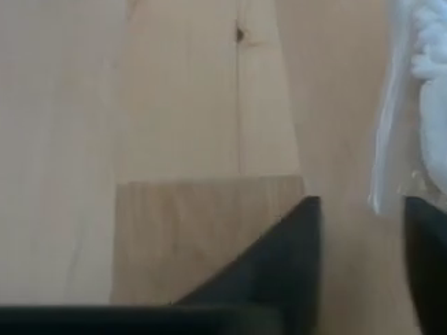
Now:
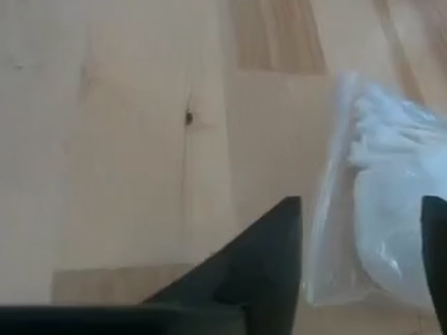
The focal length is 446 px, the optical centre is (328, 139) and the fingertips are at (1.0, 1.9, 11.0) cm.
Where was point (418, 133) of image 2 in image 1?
out of view
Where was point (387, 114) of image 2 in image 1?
out of view
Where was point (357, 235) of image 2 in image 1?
[425, 148]
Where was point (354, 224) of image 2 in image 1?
[421, 136]
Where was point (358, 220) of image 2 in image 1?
[425, 132]
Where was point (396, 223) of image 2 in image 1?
out of view
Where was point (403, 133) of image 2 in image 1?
out of view
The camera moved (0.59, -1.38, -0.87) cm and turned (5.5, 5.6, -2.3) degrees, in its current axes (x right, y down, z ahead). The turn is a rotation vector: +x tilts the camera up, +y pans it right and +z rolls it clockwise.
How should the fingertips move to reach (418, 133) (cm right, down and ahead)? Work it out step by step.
Same point in image 1: out of view, so can't triangulate
Depth by eye ≈ 15.4 cm
Right of the camera = (x − centre x) × depth / focal length = (418 − 328) × 15.4 / 446 = 3.1 cm
Down from the camera = (y − centre y) × depth / focal length = (133 − 139) × 15.4 / 446 = -0.2 cm
From the fingertips = (right, down, depth) − fingertips = (3.1, -0.2, 15.4) − (1.0, 1.9, 11.0) = (2.1, -2.1, 4.4) cm
Would closing now pinch that exact spot? no
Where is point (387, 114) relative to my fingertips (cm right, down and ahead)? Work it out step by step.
Same point in image 1: out of view, so can't triangulate
Depth by eye ≈ 16.7 cm
Right of the camera = (x − centre x) × depth / focal length = (387 − 328) × 16.7 / 446 = 2.2 cm
Down from the camera = (y − centre y) × depth / focal length = (114 − 139) × 16.7 / 446 = -0.9 cm
From the fingertips = (right, down, depth) − fingertips = (2.2, -0.9, 16.7) − (1.0, 1.9, 11.0) = (1.2, -2.8, 5.7) cm
Would closing now pinch that exact spot? no
